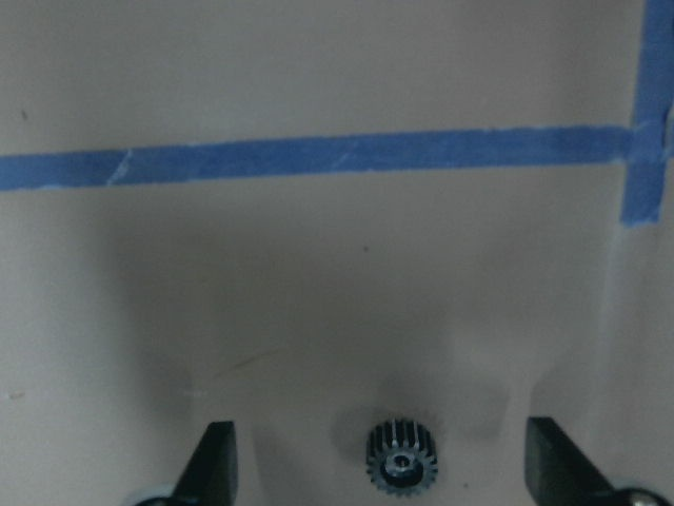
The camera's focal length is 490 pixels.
Does the camera see the point at (606,111) from a shorter distance than the point at (611,393)?
[a] No
[b] Yes
Answer: [b]
Does the camera see the point at (3,319) from a shorter distance than the point at (237,96)?
[a] Yes
[b] No
Answer: [b]
Say the depth of the point at (433,364).
[a] 16.1 inches
[b] 9.7 inches
[c] 26.9 inches
[d] 5.8 inches
Answer: [d]
